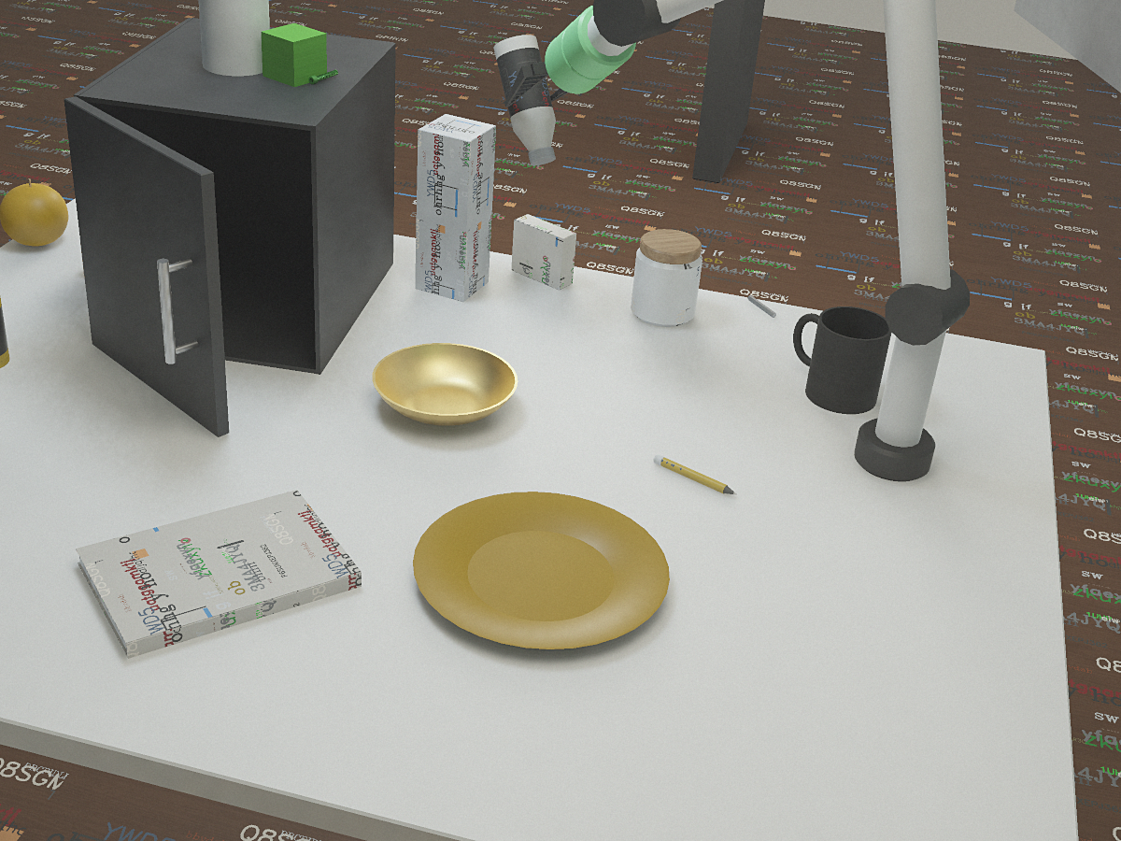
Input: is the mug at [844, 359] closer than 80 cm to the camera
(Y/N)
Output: N
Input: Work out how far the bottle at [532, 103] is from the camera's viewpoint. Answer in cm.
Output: 162
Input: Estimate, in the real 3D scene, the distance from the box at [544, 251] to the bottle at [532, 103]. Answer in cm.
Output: 25
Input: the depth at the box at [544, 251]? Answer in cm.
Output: 182
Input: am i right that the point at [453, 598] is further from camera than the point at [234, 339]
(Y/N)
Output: N
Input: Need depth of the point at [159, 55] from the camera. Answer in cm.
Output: 161
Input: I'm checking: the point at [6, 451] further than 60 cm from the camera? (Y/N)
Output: Y
